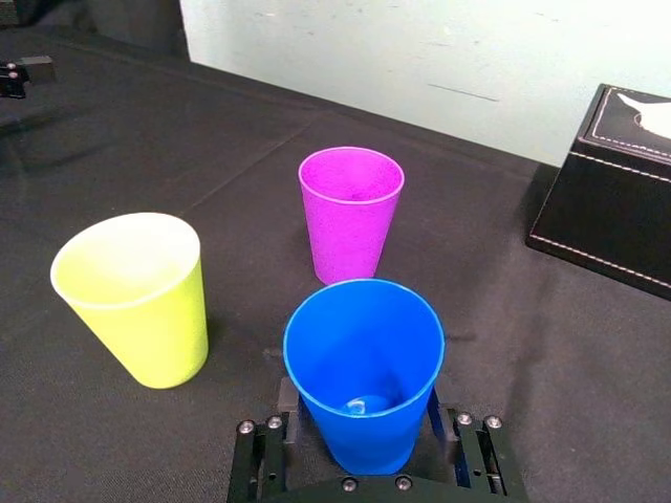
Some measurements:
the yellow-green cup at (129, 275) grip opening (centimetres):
6.0
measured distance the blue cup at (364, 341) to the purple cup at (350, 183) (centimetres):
13.7
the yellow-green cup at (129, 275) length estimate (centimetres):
8.8
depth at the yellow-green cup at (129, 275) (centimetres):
21.6
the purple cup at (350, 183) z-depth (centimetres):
28.9
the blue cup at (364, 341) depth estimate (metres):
0.186
